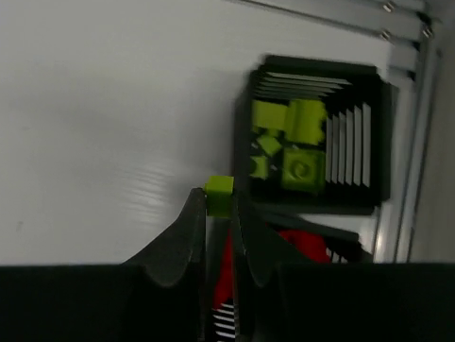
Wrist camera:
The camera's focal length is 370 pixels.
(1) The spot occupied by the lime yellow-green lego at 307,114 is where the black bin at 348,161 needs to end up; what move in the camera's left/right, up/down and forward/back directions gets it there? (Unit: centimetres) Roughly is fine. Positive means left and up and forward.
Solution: +2, +3, +2
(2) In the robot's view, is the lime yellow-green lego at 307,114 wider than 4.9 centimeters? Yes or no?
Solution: no
